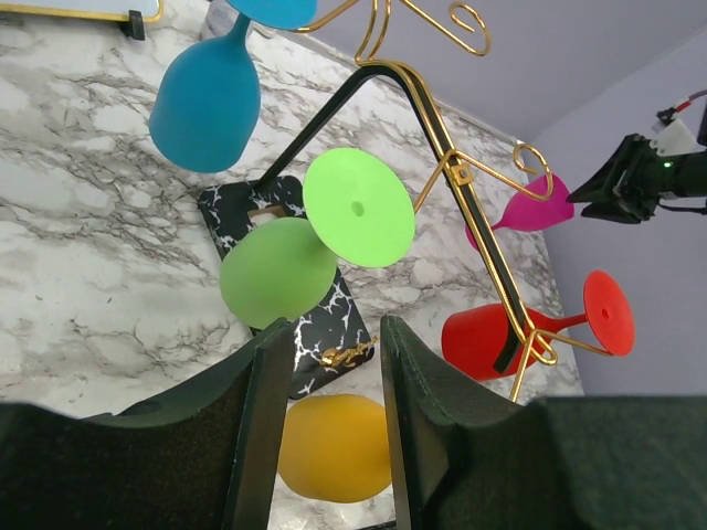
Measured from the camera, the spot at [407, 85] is 32.9 cm away.
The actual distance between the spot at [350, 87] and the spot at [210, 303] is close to 26.5 cm.
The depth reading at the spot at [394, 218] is 26.2 cm.
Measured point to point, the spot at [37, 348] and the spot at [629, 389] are 91.5 cm apart.
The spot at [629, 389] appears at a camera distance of 80.8 cm.
